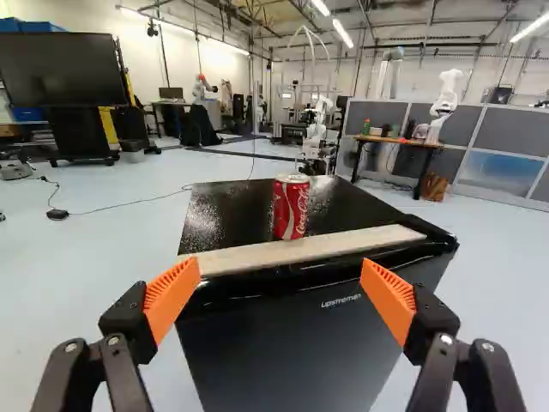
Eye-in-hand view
The spot at (x=440, y=174) is farther from the camera than the spot at (x=193, y=367) by 9.3 feet.
The image puts the boxy black fridge at pixel (x=284, y=352) at a depth of 1.1 feet.
The spot at (x=267, y=48) and the red can at pixel (x=291, y=208) sit about 32.4 feet from each other.
